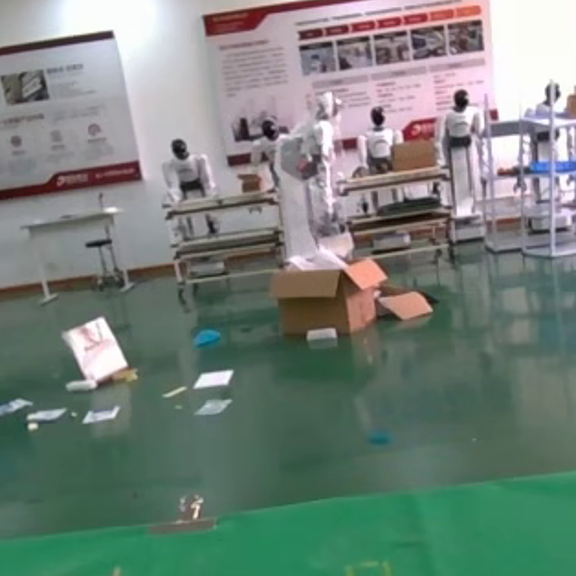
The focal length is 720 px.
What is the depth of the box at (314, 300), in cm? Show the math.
Actual size ≈ 61.5 cm
Edge pixels: (279, 305), (374, 294)
Size in pixels = √((374 - 279)² + (305 - 294)²) = 96 px
Distance = focal length · actual size / size in pixels = 720 · 61.5 / 96 = 461.2 cm
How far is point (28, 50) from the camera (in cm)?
596.3
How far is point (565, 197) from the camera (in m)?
6.702
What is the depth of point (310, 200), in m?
5.960
